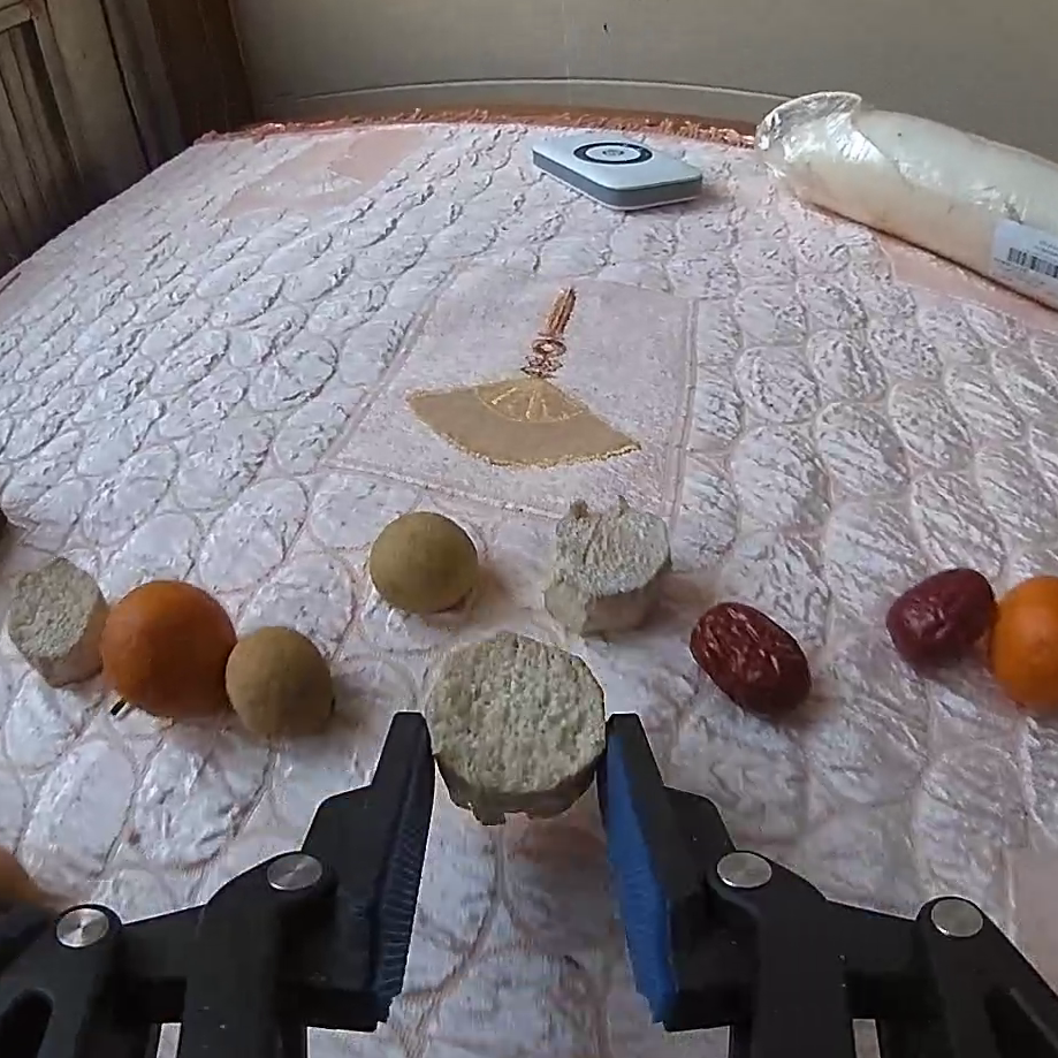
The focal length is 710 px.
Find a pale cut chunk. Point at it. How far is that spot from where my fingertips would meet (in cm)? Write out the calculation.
Where the fingertips would meet: pixel (507, 753), depth ≈ 12.9 cm
Pale cut chunk: pixel (517, 730), depth ≈ 11.1 cm
Ahead = object depth − fingertip depth = 11.1 − 12.9 = -1.8 cm
Right of the fingertips ≈ 0.1 cm
Down from the fingertips ≈ -0.9 cm
Straight-line distance = √(ahead² + right² + down²) = √((-1.8)² + 0.1² + (-0.9)²) = 2.0 cm
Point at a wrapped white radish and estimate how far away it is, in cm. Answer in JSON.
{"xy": [1039, 241], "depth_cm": 22.2}
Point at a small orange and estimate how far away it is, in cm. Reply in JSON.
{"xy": [1045, 639], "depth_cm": 12.4}
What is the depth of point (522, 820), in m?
0.14
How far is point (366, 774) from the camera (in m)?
0.14
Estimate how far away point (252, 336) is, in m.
0.27
